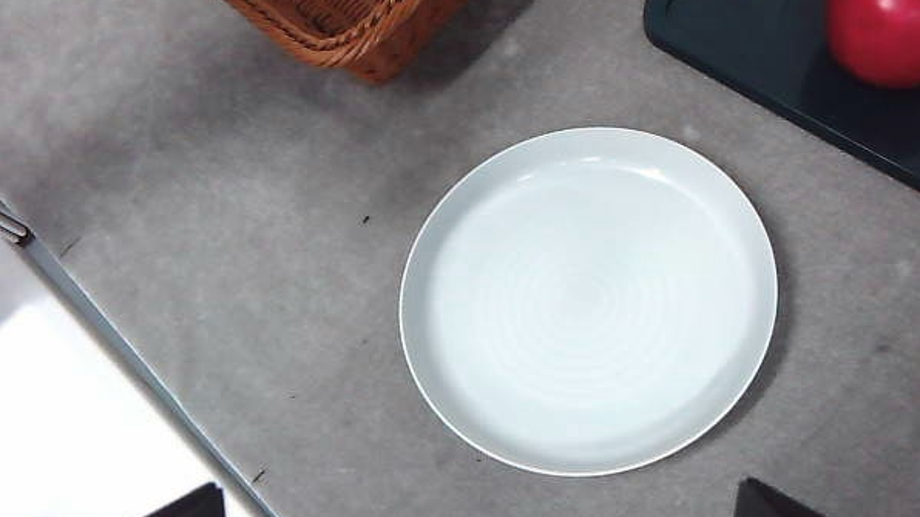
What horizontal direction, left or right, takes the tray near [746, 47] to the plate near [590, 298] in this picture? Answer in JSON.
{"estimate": "left"}
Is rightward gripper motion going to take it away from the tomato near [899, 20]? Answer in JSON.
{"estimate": false}
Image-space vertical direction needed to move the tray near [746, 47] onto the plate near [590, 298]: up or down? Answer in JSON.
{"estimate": "down"}
